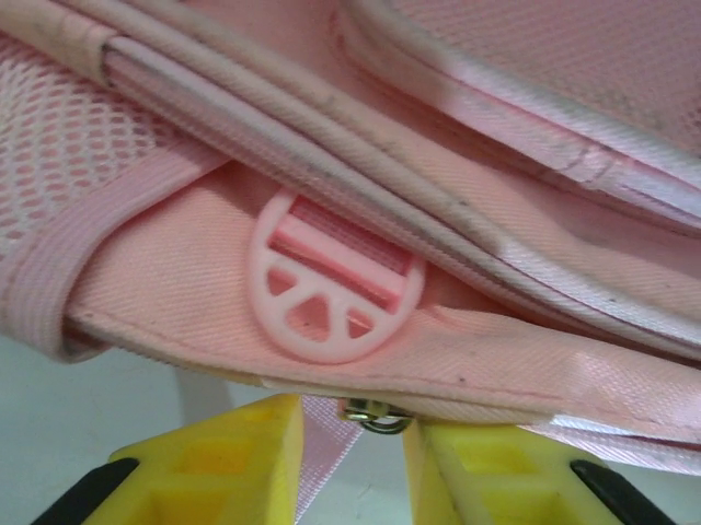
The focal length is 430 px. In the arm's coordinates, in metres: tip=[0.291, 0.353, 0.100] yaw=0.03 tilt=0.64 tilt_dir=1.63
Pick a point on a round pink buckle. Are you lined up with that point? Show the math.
Round pink buckle: at (334, 296)
Going straight down, the gripper lands at: (354, 416)
Error right in the picture ≈ -0.003 m
Error up in the picture ≈ 0.024 m
Picture right, in the arm's axes = (cos(yaw), sin(yaw)) = (cos(0.03), sin(0.03)) = (1.000, 0.030)
Picture up, in the arm's axes = (-sin(yaw), cos(yaw)) = (-0.030, 1.000)
Move = error right × picture right + error up × picture up = -0.003 × (1.000, 0.030) + 0.024 × (-0.030, 1.000) = (-0.004, 0.024) m
New position = tip + move = (0.291, 0.353) + (-0.004, 0.024) = (0.287, 0.377) m
Distance to move = √((-0.004)² + 0.024²) = 0.024 m
Lined up (within 0.02 m)? 0.024 ≥ 0.02, so no
